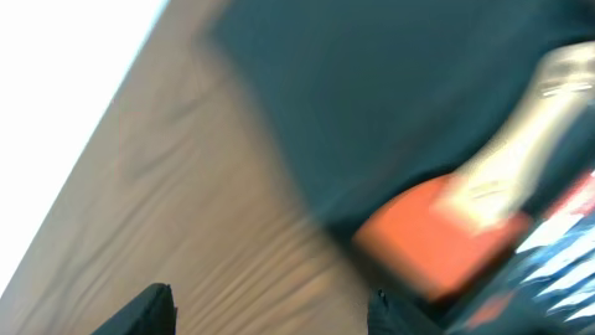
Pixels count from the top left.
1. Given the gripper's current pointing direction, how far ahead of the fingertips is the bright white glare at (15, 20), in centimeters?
33.2 cm
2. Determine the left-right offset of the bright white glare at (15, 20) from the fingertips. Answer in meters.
left 0.247 m
